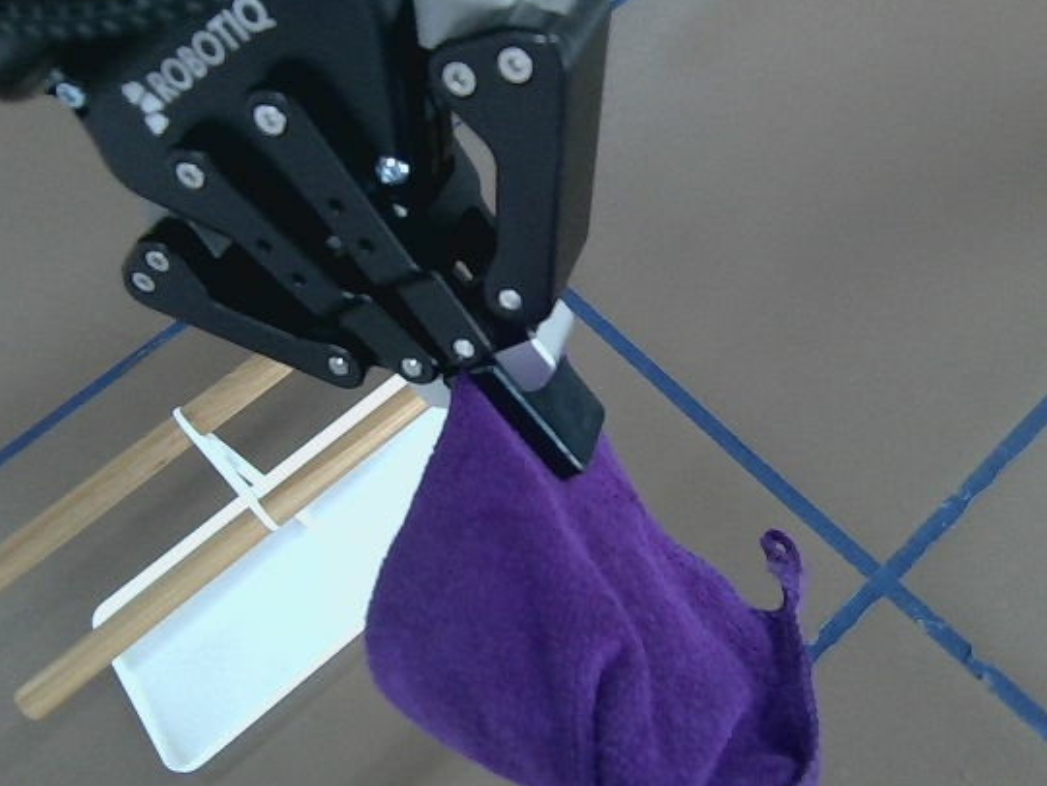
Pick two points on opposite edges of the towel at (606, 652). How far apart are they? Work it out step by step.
True span ≈ 9.9 cm
Endpoints: (390, 551), (817, 751)
Apparent span = √((817 − 390)² + (751 − 551)²) = 472 px
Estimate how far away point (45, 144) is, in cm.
68.8
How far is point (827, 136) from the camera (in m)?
0.565
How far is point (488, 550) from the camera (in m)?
0.181
